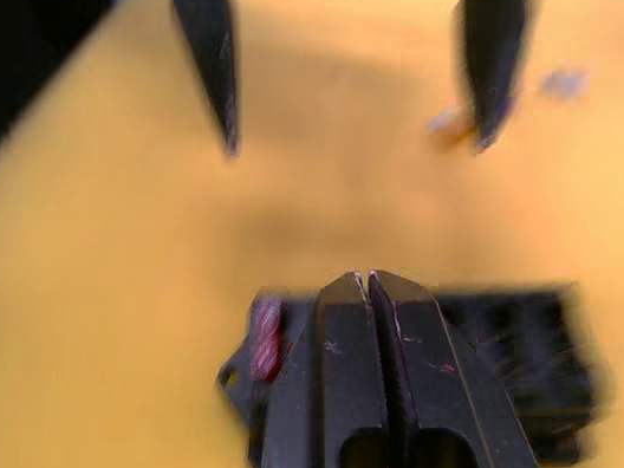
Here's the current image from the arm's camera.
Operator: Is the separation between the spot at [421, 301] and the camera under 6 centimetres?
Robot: No
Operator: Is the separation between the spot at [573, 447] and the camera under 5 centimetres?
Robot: No
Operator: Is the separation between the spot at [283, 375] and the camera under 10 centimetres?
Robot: Yes
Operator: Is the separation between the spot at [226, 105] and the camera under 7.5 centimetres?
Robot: No
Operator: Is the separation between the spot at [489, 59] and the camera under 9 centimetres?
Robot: No
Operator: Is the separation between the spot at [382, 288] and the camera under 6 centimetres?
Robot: No
